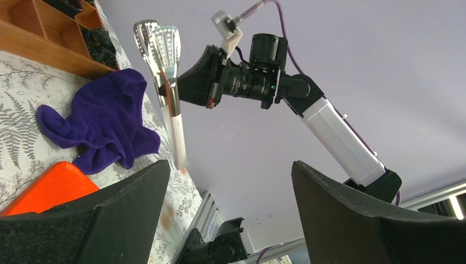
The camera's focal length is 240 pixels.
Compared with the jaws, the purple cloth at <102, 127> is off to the left.
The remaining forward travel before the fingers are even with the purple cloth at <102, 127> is 19.9 centimeters.
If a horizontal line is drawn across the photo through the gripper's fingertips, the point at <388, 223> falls below it.
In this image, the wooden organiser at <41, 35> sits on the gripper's left.
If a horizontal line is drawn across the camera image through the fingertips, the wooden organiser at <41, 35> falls above it.
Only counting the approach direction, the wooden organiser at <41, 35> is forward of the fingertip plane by 26.4 centimeters.
